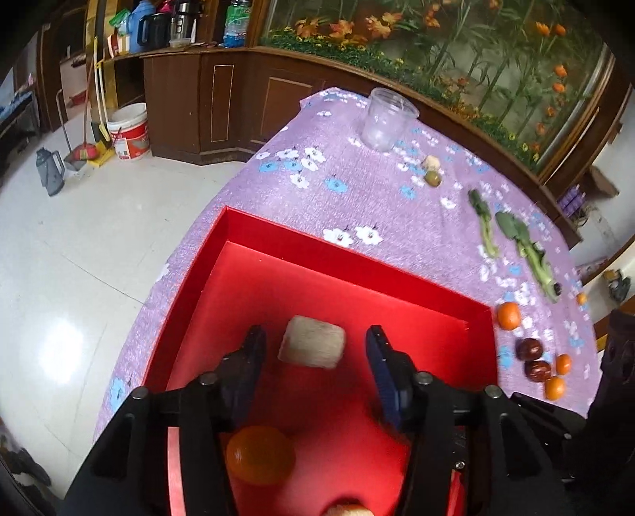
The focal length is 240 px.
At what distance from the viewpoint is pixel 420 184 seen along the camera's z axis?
1.020ft

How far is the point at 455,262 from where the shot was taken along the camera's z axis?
243 mm

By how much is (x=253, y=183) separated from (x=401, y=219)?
0.161 metres

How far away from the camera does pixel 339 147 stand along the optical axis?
0.299m

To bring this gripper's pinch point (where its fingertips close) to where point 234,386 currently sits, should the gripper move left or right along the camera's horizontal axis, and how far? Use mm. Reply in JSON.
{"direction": "left", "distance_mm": 29}

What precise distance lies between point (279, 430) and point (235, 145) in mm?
1515

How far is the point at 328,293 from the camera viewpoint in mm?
170

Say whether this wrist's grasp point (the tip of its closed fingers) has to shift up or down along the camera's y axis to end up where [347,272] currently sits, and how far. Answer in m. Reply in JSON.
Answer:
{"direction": "up", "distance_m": 0.031}

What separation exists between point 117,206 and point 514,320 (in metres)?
1.577

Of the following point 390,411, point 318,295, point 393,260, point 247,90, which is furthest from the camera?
point 247,90

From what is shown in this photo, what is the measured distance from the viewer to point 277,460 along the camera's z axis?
8.6 centimetres

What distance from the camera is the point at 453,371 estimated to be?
16.7 centimetres

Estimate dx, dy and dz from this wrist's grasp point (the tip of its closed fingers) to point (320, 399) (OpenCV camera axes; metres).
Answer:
(0.002, 0.045, 0.001)

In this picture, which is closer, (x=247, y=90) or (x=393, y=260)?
(x=393, y=260)

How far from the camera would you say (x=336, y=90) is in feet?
1.478

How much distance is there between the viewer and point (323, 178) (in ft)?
0.821

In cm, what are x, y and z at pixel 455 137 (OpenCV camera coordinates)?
(70.7, -65.9, 96.6)

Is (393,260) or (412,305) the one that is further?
(393,260)

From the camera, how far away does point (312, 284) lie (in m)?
0.170

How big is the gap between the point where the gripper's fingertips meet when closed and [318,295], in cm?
4.0

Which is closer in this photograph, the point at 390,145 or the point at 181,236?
the point at 390,145

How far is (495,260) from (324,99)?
42.3cm

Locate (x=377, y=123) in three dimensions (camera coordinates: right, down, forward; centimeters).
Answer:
(8.7, -20.5, 29.7)

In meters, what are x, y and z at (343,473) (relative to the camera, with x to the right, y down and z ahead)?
(0.016, 0.125, 0.109)

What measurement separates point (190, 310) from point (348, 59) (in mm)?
1236

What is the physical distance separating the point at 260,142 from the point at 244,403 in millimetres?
1442

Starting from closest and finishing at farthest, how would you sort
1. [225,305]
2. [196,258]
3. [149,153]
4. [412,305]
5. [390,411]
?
1. [390,411]
2. [196,258]
3. [225,305]
4. [412,305]
5. [149,153]
